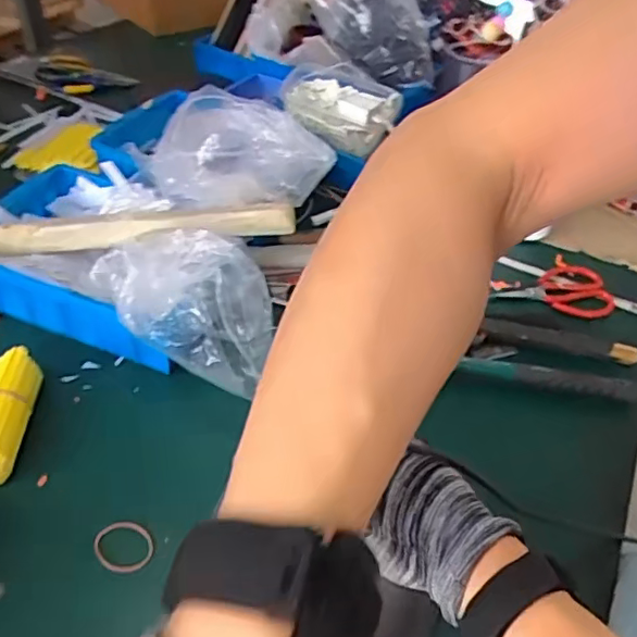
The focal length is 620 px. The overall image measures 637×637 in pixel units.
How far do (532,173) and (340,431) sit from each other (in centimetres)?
11.6

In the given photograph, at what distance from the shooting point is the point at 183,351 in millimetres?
570

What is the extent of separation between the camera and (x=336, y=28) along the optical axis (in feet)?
3.07

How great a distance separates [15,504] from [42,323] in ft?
0.66

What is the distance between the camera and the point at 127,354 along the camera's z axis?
64.8 cm

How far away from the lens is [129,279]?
0.58 m

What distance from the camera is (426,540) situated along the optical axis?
13.14 inches

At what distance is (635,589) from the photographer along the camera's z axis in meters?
0.48

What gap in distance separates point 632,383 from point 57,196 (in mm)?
698

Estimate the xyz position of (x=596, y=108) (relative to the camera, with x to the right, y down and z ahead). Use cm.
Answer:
(9.3, -7.1, 20.7)

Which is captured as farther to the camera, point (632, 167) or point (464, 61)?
point (464, 61)

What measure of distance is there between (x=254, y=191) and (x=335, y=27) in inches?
15.51

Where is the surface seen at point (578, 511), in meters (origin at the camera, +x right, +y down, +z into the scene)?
(0.297, 0.220, 0.701)

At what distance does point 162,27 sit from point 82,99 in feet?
1.77

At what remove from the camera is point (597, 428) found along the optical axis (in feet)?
2.22

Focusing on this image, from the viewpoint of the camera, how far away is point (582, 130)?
0.684 feet

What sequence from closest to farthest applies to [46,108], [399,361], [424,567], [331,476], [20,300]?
[331,476], [399,361], [424,567], [20,300], [46,108]

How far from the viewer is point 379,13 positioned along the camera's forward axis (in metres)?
0.91

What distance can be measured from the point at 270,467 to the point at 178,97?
0.82 meters

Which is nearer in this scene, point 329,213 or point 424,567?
point 424,567

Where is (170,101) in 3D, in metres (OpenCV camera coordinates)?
(-0.212, -0.310, 0.879)

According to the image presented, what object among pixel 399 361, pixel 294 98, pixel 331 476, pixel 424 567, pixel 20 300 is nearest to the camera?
pixel 331 476

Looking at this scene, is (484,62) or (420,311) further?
(484,62)
